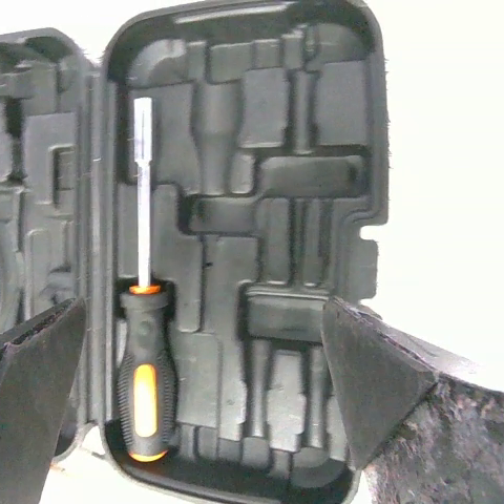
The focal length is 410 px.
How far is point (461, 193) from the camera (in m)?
0.199
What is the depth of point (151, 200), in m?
0.223
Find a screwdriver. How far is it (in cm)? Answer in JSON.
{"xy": [145, 387], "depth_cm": 22.3}
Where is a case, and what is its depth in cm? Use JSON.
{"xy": [267, 89], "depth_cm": 19.9}
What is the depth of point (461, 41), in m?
0.195
